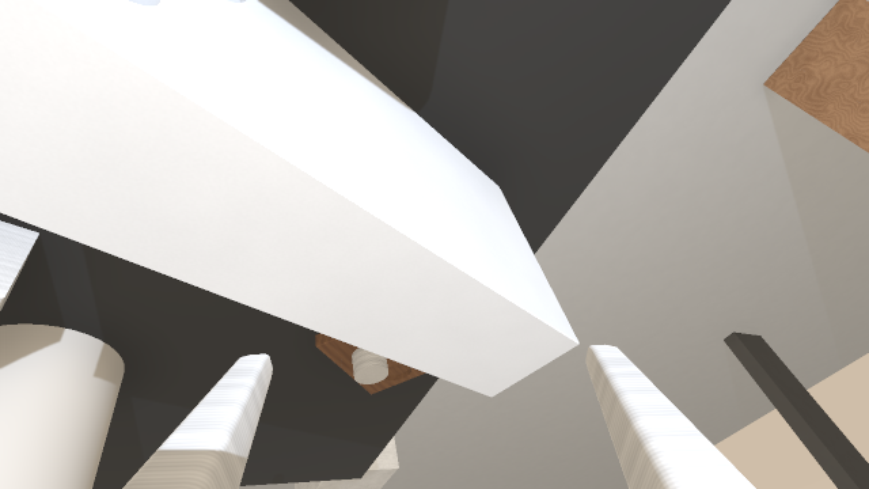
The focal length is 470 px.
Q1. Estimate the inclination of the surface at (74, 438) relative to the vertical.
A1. about 0 deg

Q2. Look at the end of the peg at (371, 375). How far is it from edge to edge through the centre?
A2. about 2.4 centimeters

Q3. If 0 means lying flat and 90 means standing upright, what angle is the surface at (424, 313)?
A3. about 0 deg

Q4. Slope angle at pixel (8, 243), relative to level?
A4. about 90 deg

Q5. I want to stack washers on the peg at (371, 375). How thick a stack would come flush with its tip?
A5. about 1.7 centimeters

